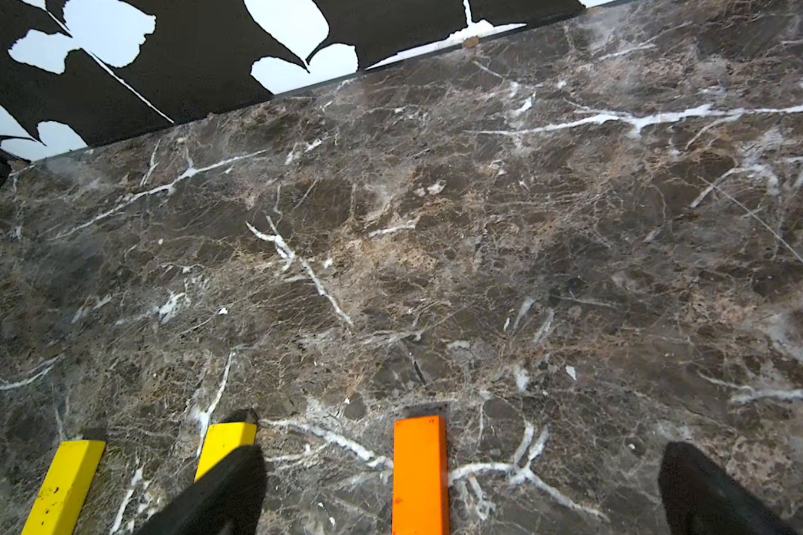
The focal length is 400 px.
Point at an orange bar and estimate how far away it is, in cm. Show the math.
Position in the image: (419, 490)
Endpoints: (392, 497), (449, 497)
Span in the image = 449 − 392 = 57 px
True span ≈ 3.3 cm
Distance = focal length × true span ÷ span in the image = 400 × 3.3 ÷ 57 = 23.2 cm
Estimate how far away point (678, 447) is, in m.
0.091
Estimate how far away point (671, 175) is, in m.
0.289
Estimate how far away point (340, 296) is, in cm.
31.7
